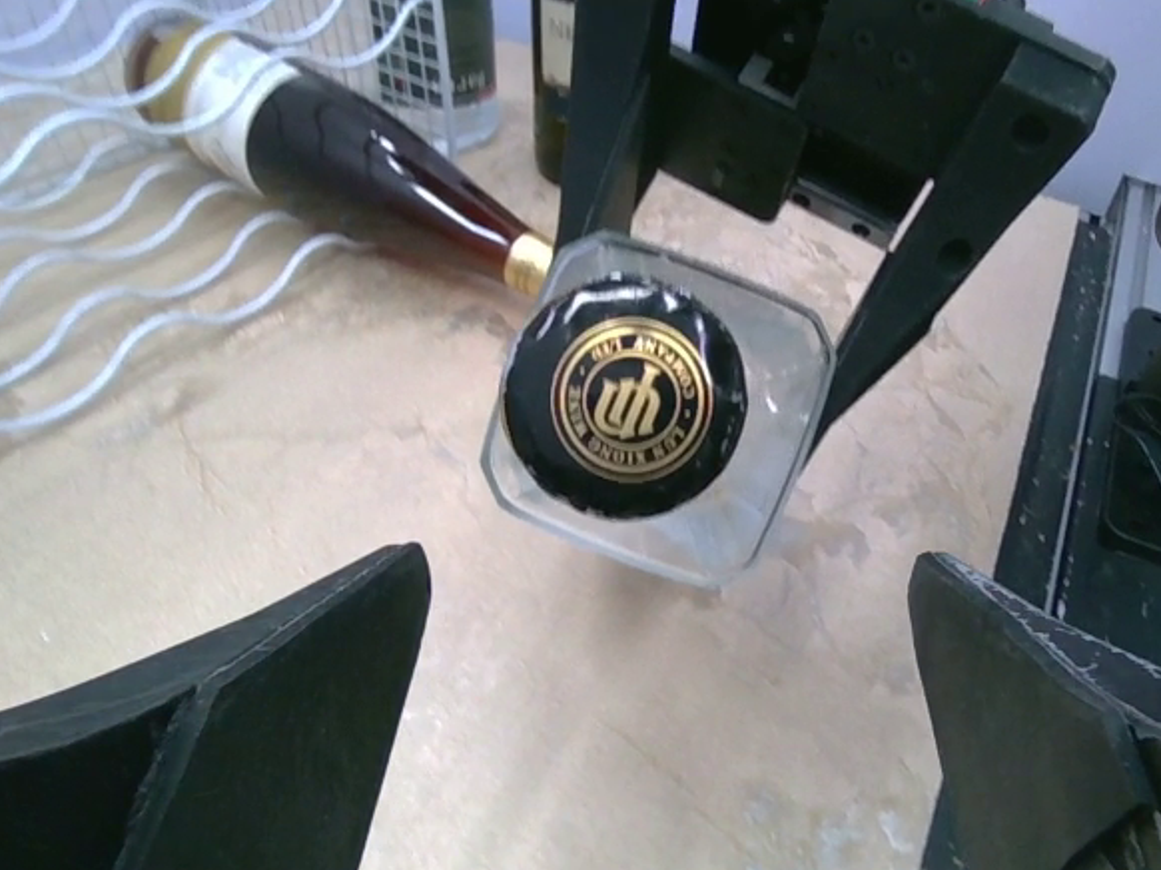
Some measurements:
(1) Sweeping the bottle at (296, 136) away from the black cap at (625, 376) means moving it which way in the image, right or left?
Solution: Left.
(2) If this photo were mirrored left-to-right, would the black cap at (625, 376) then appear to the right of the bottle at (296, 136)?
Solution: No.
(3) To focus on the bottle at (296, 136) instead of the black cap at (625, 376), should a photographer set the lens farther or nearer?
Solution: Farther.
(4) If you cropped rows off the top of the photo one at a time, which of the bottle at (296, 136) or the black cap at (625, 376) would disappear first?
Solution: The bottle.
(5) If a robot cleared objects in order of distance from the camera, nearest first, would the black cap at (625, 376) be cleared before the bottle at (296, 136)?
Solution: Yes.
